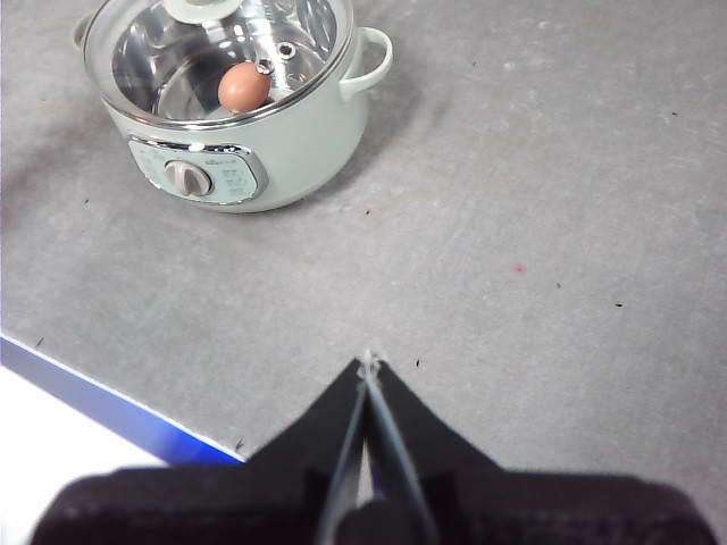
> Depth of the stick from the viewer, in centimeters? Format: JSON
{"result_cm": null}
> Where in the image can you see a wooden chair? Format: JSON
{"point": null}
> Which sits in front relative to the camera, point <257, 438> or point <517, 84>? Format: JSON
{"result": "point <257, 438>"}
